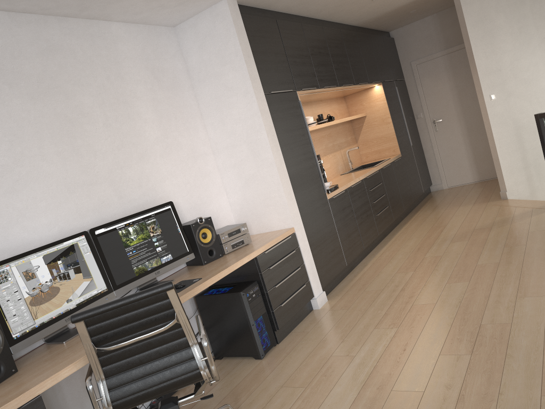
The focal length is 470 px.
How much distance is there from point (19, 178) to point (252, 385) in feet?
6.31

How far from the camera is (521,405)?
7.02ft

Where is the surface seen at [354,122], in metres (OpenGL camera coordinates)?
(1.22, 1.22, -7.02)

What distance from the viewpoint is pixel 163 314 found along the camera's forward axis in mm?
2214

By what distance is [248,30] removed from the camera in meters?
4.00

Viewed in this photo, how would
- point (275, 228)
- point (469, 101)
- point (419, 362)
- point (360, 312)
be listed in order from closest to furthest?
point (419, 362)
point (360, 312)
point (275, 228)
point (469, 101)

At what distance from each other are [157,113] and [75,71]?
73 cm

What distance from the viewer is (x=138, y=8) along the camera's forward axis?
3.46m

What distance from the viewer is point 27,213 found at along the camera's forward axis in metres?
2.76

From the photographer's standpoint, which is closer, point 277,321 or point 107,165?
point 107,165

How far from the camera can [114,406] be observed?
2.22 m

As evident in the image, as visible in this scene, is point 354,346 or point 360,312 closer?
point 354,346

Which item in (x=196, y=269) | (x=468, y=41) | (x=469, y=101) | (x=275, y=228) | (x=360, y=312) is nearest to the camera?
(x=196, y=269)

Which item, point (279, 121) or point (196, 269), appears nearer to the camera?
point (196, 269)

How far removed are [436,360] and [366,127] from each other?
4.71 m

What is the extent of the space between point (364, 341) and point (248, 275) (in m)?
0.97

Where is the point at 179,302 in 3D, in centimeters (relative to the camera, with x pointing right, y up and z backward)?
(-44, -46, -220)

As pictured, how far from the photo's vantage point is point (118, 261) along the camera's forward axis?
3.06 meters

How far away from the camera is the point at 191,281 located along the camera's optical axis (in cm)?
312

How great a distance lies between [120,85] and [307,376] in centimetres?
245

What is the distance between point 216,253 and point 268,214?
69 centimetres

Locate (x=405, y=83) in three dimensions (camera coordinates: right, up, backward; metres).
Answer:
(2.16, 1.96, -7.66)

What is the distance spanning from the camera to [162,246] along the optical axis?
11.0 ft
